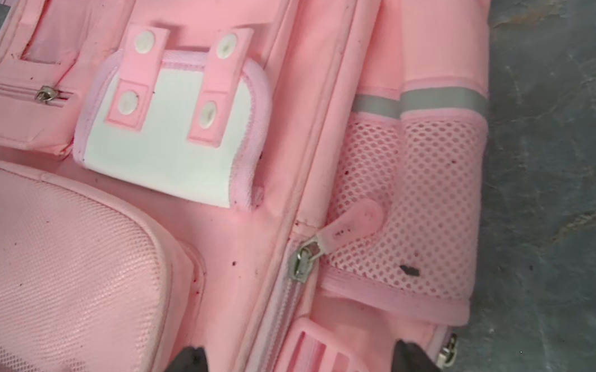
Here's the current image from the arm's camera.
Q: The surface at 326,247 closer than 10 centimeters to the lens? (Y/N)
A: N
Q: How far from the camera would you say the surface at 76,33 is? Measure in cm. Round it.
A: 27 centimeters
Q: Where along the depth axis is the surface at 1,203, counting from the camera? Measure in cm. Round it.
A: 22 centimeters
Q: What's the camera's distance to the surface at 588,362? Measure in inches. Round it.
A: 6 inches
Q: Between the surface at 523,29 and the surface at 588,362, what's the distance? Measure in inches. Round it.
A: 6 inches
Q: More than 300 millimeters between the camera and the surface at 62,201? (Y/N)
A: N
